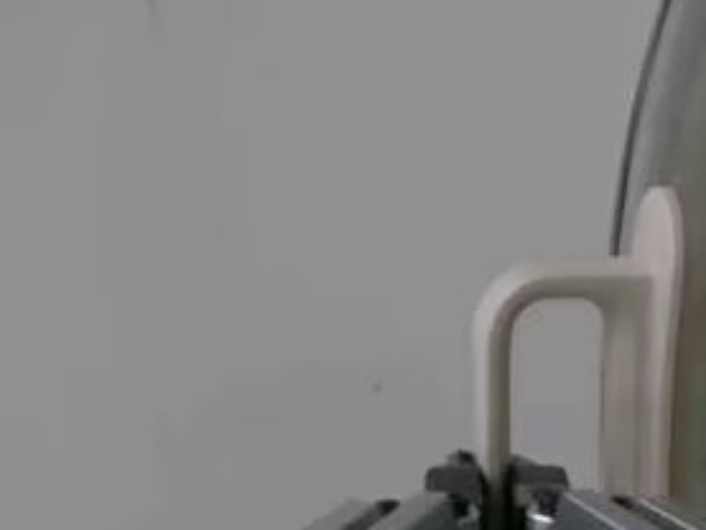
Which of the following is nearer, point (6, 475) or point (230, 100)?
point (230, 100)

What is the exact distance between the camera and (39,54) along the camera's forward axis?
0.504 m

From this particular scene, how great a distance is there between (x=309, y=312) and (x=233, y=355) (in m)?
0.054

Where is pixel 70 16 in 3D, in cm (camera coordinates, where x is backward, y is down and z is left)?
(-50.0, -14.1, 15.9)

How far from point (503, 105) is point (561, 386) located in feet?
0.571

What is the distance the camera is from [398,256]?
1.651ft

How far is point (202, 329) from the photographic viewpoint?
1.705 ft

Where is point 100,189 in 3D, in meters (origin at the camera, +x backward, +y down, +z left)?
(-0.513, -0.044, 0.146)

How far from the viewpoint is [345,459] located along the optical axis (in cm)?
52.5

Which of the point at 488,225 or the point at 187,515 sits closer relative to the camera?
the point at 488,225

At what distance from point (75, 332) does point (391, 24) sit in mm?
264

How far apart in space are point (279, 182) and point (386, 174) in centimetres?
6.3

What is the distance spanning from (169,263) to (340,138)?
12.7 centimetres

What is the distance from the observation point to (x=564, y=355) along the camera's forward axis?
19.83 inches

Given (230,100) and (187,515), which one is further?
(187,515)

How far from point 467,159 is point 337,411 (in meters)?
0.173

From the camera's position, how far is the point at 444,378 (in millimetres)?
512

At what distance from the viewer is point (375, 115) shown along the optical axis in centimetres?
49.2

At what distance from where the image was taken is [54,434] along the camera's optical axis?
0.538 m

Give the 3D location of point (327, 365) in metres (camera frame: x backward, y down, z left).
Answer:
(-0.516, 0.062, 0.014)

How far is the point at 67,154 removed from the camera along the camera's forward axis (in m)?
0.511
